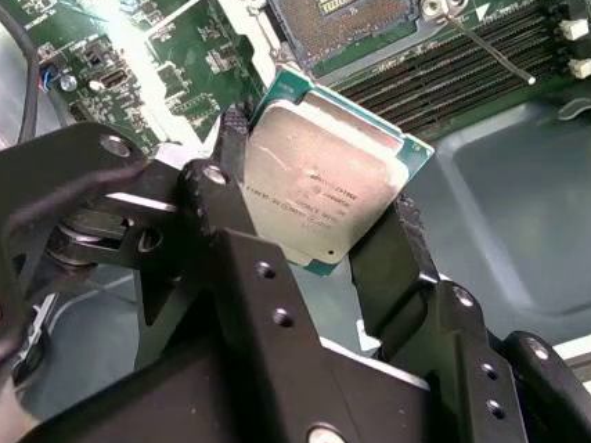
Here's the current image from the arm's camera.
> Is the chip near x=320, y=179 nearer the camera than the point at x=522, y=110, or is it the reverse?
The chip near x=320, y=179.
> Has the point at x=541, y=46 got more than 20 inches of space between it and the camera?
No.
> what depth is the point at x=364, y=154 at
Around 14.4 centimeters.
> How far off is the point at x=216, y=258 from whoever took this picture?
Around 9.0 centimeters.
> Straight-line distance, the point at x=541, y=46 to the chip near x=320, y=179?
Around 16.9 centimeters.
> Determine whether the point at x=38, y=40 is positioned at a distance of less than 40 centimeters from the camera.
Yes.
